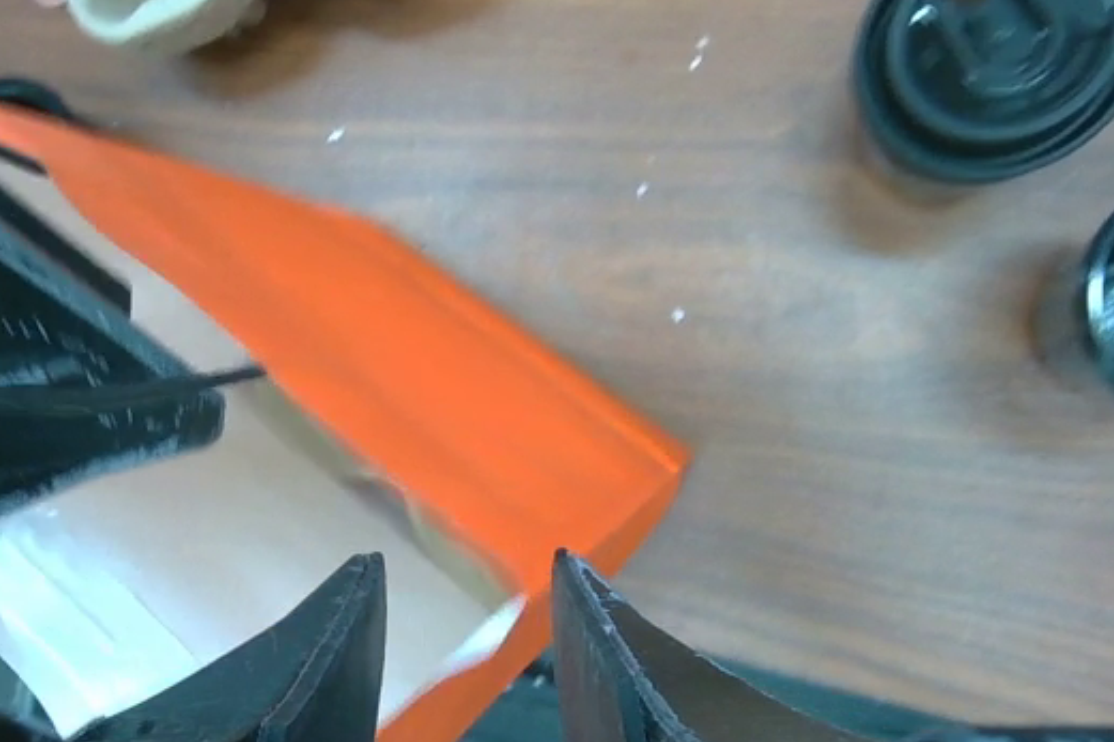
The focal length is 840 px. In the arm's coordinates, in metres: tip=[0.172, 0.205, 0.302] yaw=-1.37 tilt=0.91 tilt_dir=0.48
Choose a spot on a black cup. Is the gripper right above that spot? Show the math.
Black cup: at (999, 48)
Going straight down, the gripper lands at: (663, 496)
Offset right in the picture ≈ 0.123 m
Offset up in the picture ≈ 0.157 m
Picture right, in the arm's axes = (cos(yaw), sin(yaw)) = (cos(-1.37), sin(-1.37)) = (0.199, -0.980)
Picture up, in the arm's axes = (-sin(yaw), cos(yaw)) = (0.980, 0.199)
Move = offset right * picture right + offset up * picture up = 0.123 * (0.199, -0.980) + 0.157 * (0.980, 0.199) = (0.178, -0.089) m
Target = tip + move = (0.172, 0.205) + (0.178, -0.089) = (0.350, 0.116) m
Distance to move = sqrt(0.178^2 + (-0.089)^2) = 0.199 m
Lined up (within 0.02 m)? 0.199 >= 0.02, so no
